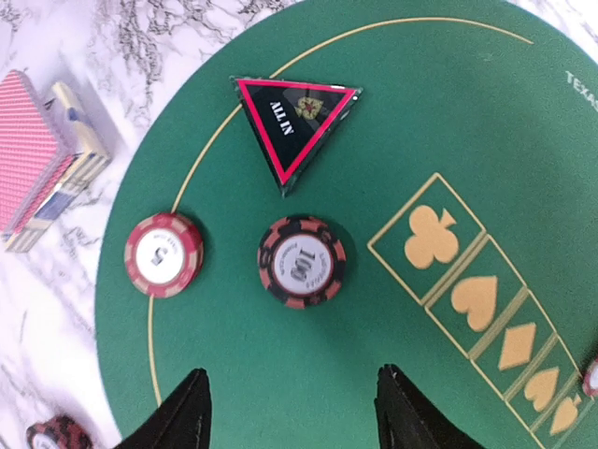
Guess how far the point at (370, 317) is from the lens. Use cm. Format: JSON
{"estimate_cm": 15.3}

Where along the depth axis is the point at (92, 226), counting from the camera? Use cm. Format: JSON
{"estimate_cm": 16.2}

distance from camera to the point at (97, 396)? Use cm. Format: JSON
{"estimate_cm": 15.4}

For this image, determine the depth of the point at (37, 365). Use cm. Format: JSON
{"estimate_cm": 15.6}

